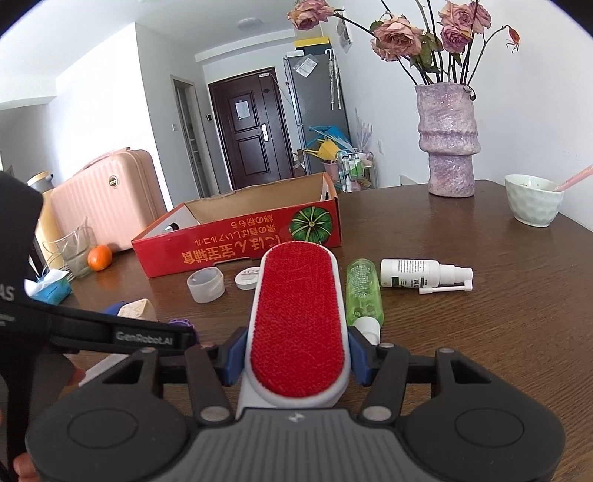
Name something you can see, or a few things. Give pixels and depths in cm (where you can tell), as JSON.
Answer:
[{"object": "wooden table", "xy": [500, 334], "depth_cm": 18.2}, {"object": "green spray bottle", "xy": [363, 287], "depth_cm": 23.7}, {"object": "purple vase", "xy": [449, 137], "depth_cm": 43.3}, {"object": "white spray bottle", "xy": [423, 276], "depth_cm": 25.1}, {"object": "bowl", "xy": [534, 204]}]

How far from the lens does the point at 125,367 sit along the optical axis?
0.234ft

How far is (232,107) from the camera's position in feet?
13.360

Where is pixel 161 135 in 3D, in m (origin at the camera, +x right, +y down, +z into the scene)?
(-1.488, -1.448, 2.498)

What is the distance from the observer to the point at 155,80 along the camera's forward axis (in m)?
2.279

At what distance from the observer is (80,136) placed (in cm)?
219.3

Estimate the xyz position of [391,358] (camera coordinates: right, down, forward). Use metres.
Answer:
(0.032, 0.031, 0.087)

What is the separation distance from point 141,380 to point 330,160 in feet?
8.957

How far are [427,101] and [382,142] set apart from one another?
1.358 meters

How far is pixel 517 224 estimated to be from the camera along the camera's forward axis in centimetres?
34.4

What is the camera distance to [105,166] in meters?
0.477

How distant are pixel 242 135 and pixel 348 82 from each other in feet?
8.783

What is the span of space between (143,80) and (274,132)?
258.1 cm

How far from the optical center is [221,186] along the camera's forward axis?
14.109 feet

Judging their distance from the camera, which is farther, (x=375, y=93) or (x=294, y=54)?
(x=294, y=54)

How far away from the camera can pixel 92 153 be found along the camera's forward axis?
231.1 centimetres

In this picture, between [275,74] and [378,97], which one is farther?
[275,74]

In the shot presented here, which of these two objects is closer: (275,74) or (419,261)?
(419,261)
